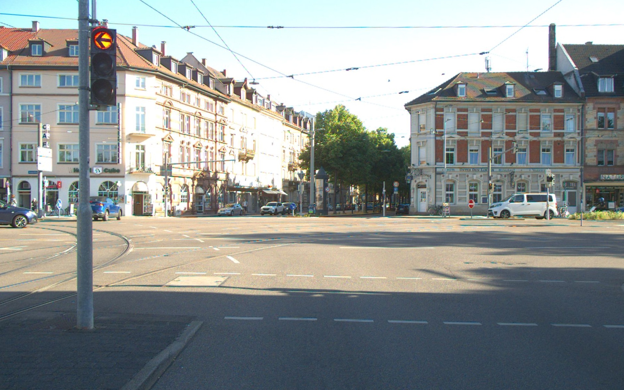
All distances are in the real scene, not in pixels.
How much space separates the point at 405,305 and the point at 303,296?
5.00ft

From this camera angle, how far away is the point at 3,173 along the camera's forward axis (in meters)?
57.2

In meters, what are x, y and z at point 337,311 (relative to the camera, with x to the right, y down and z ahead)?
(0.34, 1.48, 7.49)

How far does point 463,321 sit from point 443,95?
53.8 metres

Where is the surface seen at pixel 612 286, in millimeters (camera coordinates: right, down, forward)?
(5363, 1565, 9989)

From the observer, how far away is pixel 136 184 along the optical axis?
189 ft

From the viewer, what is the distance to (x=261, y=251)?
1509 centimetres

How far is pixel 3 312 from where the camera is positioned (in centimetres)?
704

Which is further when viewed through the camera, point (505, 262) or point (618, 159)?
point (618, 159)

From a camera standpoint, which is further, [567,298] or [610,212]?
[610,212]

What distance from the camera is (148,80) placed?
5859cm

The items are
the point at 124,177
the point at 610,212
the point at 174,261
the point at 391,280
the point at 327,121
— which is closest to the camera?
the point at 391,280

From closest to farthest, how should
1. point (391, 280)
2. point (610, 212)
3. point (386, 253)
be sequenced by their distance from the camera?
point (391, 280), point (386, 253), point (610, 212)

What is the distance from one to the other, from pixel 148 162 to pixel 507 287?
174ft

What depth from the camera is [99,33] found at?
6105 mm

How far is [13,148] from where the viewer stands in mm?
57179

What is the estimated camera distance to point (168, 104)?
2434 inches

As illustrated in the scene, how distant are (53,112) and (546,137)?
50.4 metres

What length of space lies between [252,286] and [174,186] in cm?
5580

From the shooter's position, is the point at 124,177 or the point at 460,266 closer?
the point at 460,266

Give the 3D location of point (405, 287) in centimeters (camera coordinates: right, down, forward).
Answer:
(161, 151, 966)

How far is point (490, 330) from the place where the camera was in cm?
664

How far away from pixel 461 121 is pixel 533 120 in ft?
24.9
